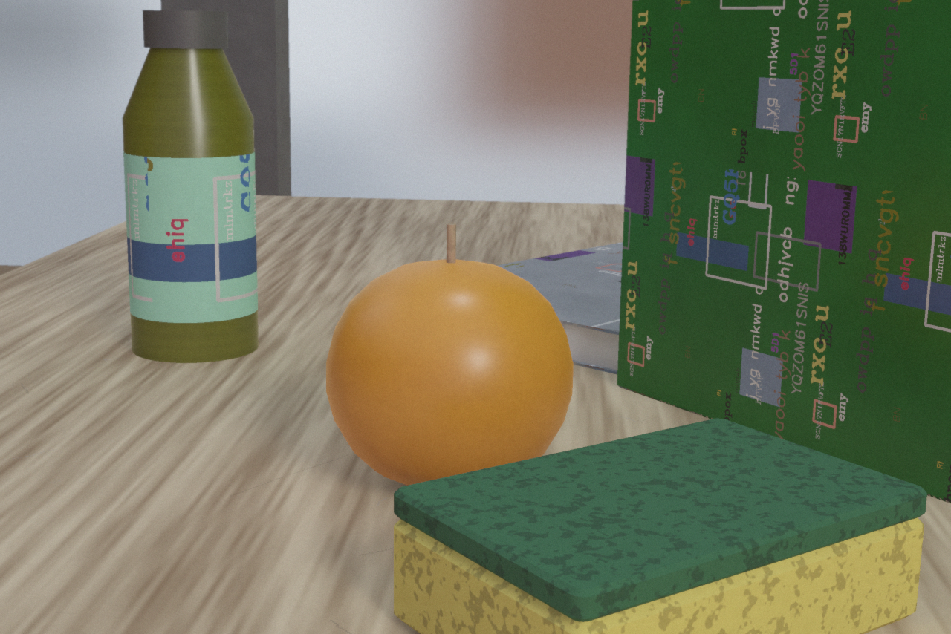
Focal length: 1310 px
Q1. How far away does the bottle at [190, 196] sit from the point where this was shot, in metres? No need to be exact.
A1. 0.47 meters

Q2. what is the distance from camera to pixel [660, 335] minus the distance to pixel [546, 498]
Use metres. No need to be exact.
A2. 0.17 meters

Q3. Based on this photo, what's the distance between pixel [738, 249] and the bottle at [190, 196], in metres? No need to be exact.
A3. 0.19 meters

